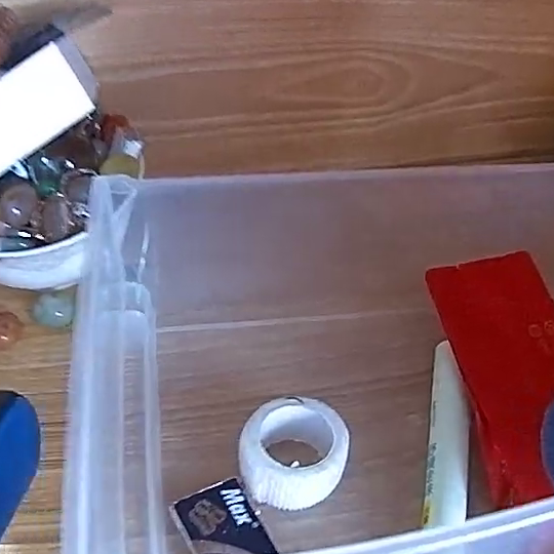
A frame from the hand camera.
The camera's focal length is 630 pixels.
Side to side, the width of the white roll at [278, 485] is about 1.5 inches.
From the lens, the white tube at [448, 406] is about 9.5 inches away.
